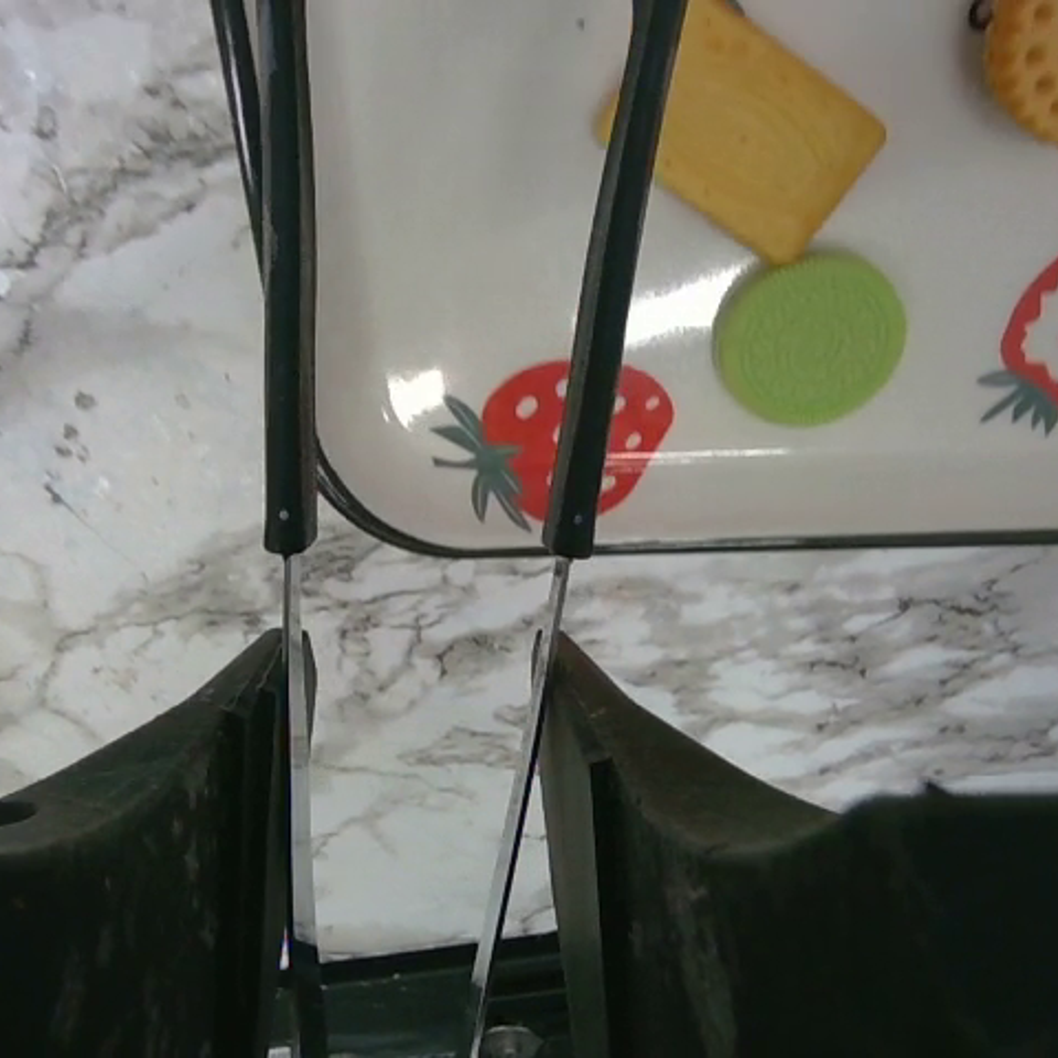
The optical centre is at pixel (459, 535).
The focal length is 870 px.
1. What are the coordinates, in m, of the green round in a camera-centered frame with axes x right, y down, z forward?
(0.087, -0.049, 0.211)
